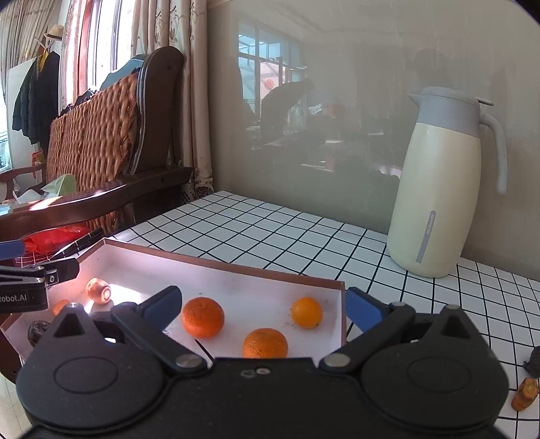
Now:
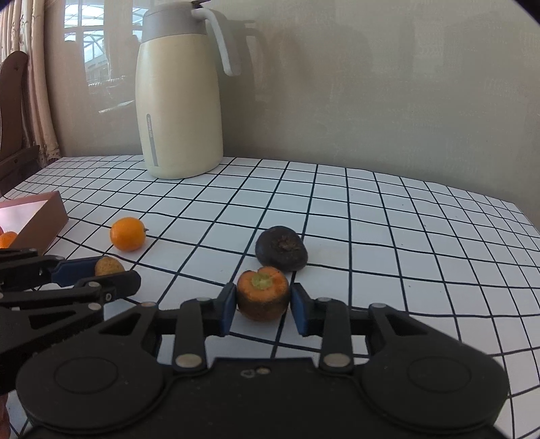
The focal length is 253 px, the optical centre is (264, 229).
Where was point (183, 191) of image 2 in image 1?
[446, 296]
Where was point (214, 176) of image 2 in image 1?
[457, 280]
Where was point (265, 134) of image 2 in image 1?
[479, 237]
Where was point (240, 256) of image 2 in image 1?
[514, 366]
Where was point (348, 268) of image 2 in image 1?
out of view
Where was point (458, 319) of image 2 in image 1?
out of view
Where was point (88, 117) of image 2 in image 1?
[272, 157]
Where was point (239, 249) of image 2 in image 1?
[512, 361]
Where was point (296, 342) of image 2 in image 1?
out of view
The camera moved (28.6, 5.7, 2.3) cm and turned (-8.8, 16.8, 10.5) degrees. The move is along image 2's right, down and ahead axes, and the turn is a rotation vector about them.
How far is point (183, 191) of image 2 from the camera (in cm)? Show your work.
Same point in image 1: (446, 296)
Lens distortion: too large to triangulate
Estimated depth ≈ 33.1 cm
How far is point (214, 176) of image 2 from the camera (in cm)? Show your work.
Same point in image 1: (457, 280)
Lens distortion: too large to triangulate
Estimated depth ≈ 36.8 cm
